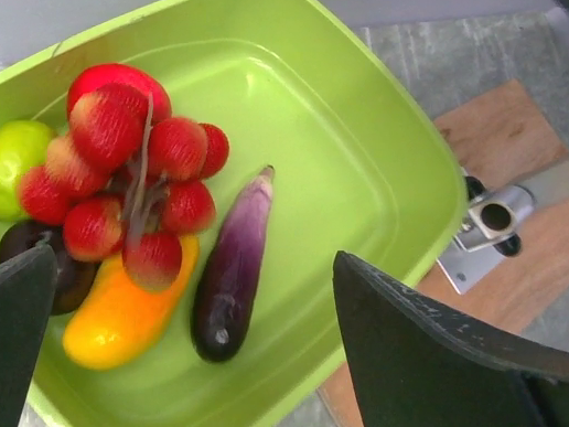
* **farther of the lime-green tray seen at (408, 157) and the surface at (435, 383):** the lime-green tray seen at (408, 157)
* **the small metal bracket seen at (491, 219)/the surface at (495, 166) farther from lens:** the surface at (495, 166)
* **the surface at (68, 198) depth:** 26.8 centimeters
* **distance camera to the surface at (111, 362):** 28.4 centimeters
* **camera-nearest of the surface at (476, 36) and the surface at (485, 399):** the surface at (485, 399)
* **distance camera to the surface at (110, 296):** 29.3 centimeters
